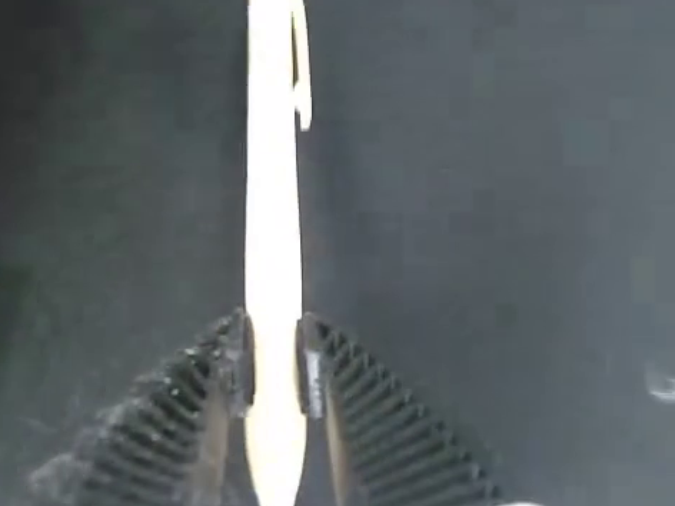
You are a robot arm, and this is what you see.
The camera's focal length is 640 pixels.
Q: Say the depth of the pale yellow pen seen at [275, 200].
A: 6 inches
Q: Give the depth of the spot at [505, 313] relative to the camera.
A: 9 inches
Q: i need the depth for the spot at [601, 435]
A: 10 inches
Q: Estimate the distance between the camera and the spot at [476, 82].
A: 8 inches
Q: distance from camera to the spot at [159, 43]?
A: 7 inches
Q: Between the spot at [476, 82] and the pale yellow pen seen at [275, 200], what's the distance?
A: 4 inches
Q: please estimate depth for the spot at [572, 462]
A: 10 inches
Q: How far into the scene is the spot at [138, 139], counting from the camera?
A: 7 inches
